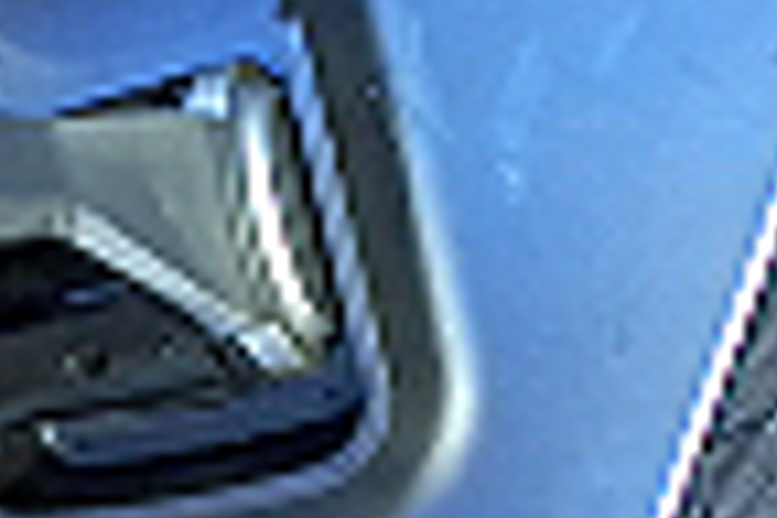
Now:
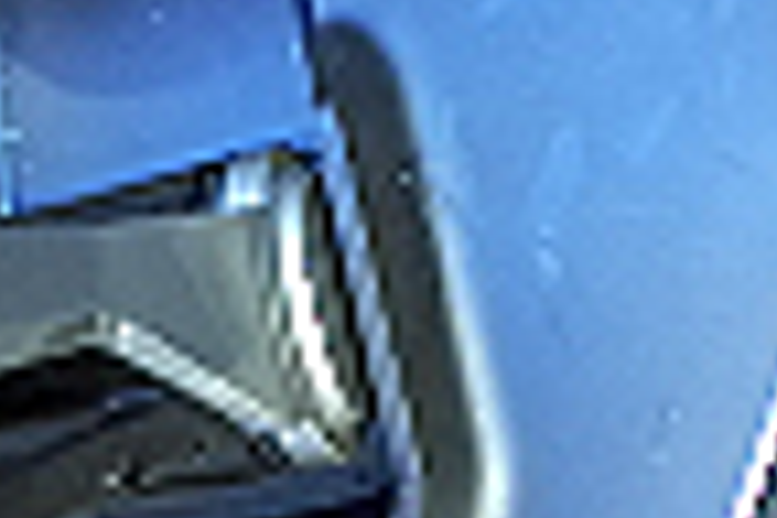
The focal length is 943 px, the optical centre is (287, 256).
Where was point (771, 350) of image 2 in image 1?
[728, 259]
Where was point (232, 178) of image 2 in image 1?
[198, 88]
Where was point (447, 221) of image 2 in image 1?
[415, 136]
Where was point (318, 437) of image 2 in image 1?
[285, 341]
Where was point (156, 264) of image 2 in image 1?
[115, 157]
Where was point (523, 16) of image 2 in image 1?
out of view
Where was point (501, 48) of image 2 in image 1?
out of view
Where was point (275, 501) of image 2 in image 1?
[241, 426]
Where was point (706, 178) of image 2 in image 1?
[669, 88]
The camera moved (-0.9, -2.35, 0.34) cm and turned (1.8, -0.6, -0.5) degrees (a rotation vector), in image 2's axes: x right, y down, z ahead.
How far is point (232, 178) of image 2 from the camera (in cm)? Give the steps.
Match in image 1: (198, 88)
Lens distortion: small
With the camera's turn undone = (198, 88) rotated by (-1.8, 0.6, 0.5) degrees = (210, 118)
Shift in y = 118 - 178 = -60 px
Pixels from centre = 118 - 256 = -138 px
Depth = (focal length * move down - pixels from centre * move ahead) / shift = (943 * (-2.35) - (-138) * 0.34) / (-60) = (-2216.05 - (-46.92)) / (-60) = -2169.13 / (-60) = 36.2 cm
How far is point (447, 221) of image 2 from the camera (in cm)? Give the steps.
Match in image 1: (415, 136)
Lens distortion: small
With the camera's turn undone = (415, 136) rotated by (-1.8, 0.6, 0.5) degrees = (426, 167)
Shift in y = 167 - 221 = -54 px
Pixels from centre = 167 - 256 = -89 px
Depth = (focal length * move down - pixels from centre * move ahead) / shift = (943 * (-2.35) - (-89) * 0.34) / (-54) = (-2216.05 - (-30.26)) / (-54) = -2185.79 / (-54) = 40.5 cm
